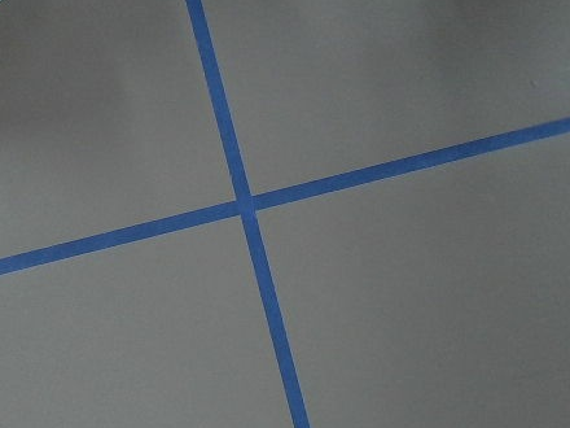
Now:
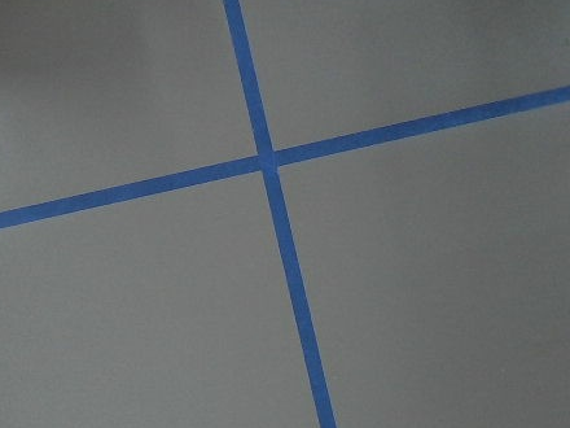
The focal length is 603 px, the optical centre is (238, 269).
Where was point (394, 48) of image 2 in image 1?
[365, 94]
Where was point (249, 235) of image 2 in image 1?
[230, 278]
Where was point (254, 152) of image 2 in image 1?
[233, 197]
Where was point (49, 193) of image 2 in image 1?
[35, 242]
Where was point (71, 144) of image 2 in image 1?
[55, 194]
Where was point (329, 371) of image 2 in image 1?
[311, 409]
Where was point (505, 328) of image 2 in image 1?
[482, 362]
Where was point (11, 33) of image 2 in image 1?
out of view
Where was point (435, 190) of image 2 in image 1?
[410, 229]
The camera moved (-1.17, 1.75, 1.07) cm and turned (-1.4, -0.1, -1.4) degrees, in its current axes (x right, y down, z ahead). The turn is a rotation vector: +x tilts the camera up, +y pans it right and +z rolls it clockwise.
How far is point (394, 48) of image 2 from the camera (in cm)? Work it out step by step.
Match in image 1: (365, 94)
Lens distortion: small
Without the rotation = (365, 94) rotated by (1.4, 0.1, 1.4) degrees = (371, 81)
Parallax in y = 81 - 48 = 33 px
Pixels from centre = 81 - 269 = -188 px
Depth = (focal length × move down - pixels from centre × move ahead) / parallax = (603 × 1.75 - (-188) × 1.07) / 33 = (1055.25 - (-201.16)) / 33 = 1256.41 / 33 = 38.1 cm
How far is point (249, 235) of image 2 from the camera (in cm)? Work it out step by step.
Match in image 1: (230, 278)
Lens distortion: small
Without the rotation = (230, 278) rotated by (1.4, 0.1, 1.4) degrees = (231, 263)
Parallax in y = 263 - 235 = 28 px
Pixels from centre = 263 - 269 = -6 px
Depth = (focal length × move down - pixels from centre × move ahead) / parallax = (603 × 1.75 - (-6) × 1.07) / 28 = (1055.25 - (-6.42)) / 28 = 1061.67 / 28 = 37.9 cm
